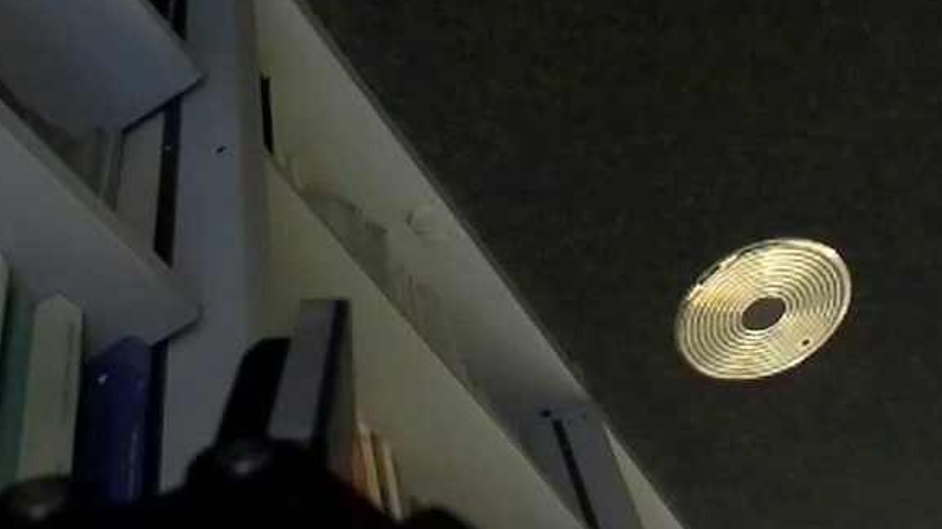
[request] Could a parallel gripper set to 20 cm close around the round metal disc seen at [762, 309]? Return JSON.
[reply] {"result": false}
[request] What's the range from the camera to the round metal disc seen at [762, 309], in centimetres? Return JSON.
[reply] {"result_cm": 193}
